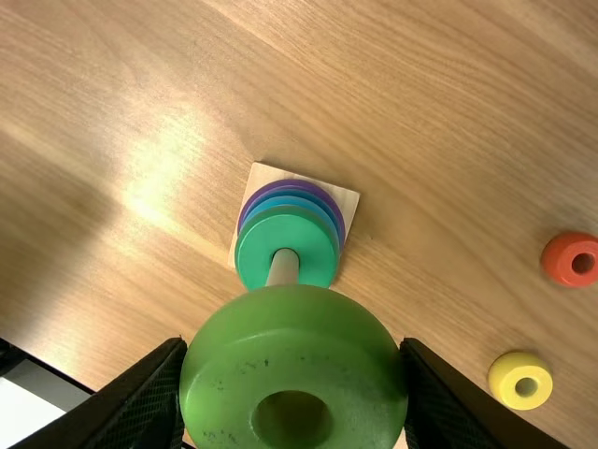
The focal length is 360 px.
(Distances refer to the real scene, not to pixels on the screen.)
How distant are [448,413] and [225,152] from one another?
25.2 cm

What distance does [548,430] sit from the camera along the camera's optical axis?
0.331 m

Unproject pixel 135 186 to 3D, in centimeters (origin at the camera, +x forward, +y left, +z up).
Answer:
(29.3, 12.7, 3.2)

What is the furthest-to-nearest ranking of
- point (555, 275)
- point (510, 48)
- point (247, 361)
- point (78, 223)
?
point (78, 223)
point (555, 275)
point (510, 48)
point (247, 361)

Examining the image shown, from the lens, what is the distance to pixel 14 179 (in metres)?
0.295

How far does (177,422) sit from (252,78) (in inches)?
9.62

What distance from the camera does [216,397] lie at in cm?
7.6

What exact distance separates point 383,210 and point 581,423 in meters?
0.274

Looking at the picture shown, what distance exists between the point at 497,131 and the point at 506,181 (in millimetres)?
39

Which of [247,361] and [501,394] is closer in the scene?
[247,361]

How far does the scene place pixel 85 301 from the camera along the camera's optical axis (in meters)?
0.318

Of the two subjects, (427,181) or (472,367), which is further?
(472,367)

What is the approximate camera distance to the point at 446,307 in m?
0.308

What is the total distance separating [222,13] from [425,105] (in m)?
0.164

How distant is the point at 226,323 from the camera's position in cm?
7.8

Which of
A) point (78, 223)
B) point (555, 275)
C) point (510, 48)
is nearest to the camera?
point (510, 48)

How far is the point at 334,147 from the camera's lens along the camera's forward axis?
0.923 ft

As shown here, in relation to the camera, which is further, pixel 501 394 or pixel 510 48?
pixel 501 394

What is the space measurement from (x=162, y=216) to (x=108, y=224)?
47mm

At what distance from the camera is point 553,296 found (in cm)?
30.2

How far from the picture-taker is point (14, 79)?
27.8 cm

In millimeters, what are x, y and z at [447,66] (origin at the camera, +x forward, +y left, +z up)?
(265, -113, 118)

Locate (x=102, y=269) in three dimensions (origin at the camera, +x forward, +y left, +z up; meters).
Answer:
(0.310, 0.164, -0.038)
